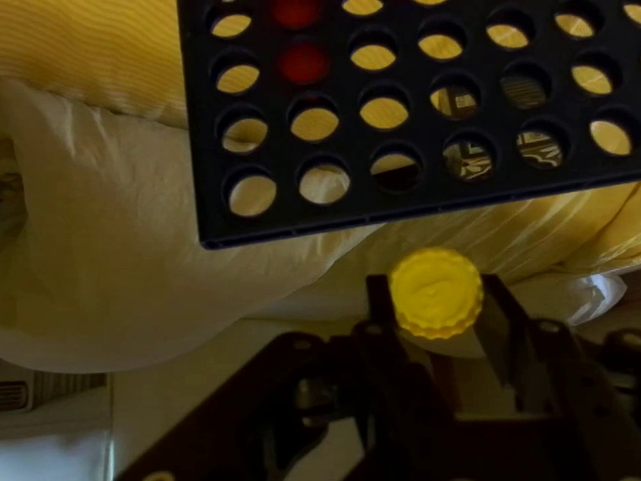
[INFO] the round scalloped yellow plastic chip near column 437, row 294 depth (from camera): 15.5 centimeters
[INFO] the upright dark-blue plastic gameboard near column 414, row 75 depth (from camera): 23.5 centimeters
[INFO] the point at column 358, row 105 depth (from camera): 23.6 centimeters
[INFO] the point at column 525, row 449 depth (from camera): 8.5 centimeters
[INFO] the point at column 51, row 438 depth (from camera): 116.6 centimeters
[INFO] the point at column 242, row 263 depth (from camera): 56.6 centimeters
